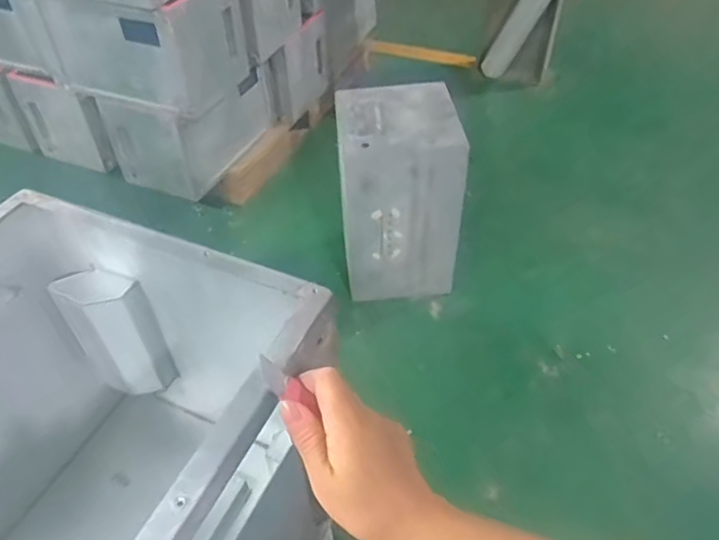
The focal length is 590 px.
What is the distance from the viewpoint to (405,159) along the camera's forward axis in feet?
4.77

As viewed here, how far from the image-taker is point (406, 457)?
36.5 cm

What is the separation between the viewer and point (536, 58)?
2515 millimetres

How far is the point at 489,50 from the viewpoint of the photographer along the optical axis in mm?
2708

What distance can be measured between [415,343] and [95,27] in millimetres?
1225

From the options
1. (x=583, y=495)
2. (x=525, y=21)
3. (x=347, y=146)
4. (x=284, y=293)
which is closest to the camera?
(x=284, y=293)

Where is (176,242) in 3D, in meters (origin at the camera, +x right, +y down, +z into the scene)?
(-0.140, -0.021, 0.446)

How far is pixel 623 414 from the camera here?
1.50 m

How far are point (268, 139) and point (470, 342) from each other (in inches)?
42.80

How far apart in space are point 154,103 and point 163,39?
0.21 meters

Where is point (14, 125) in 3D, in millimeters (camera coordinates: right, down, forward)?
(-1249, -522, 2101)

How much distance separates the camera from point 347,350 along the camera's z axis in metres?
1.72

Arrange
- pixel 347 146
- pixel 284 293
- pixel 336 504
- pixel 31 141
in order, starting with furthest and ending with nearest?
pixel 31 141, pixel 347 146, pixel 284 293, pixel 336 504

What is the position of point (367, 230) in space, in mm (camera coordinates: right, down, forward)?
(20, -107, 1605)

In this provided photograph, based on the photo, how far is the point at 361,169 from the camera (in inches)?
58.50

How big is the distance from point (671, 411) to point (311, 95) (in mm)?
1625

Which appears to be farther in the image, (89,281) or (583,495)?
(583,495)

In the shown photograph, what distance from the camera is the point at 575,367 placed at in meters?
1.57

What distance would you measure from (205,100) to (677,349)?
1.50 metres

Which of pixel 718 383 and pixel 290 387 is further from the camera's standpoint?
pixel 718 383

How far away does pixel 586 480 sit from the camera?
4.331 feet

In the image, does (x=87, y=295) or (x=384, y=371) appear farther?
(x=384, y=371)

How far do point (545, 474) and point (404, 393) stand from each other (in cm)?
44.8
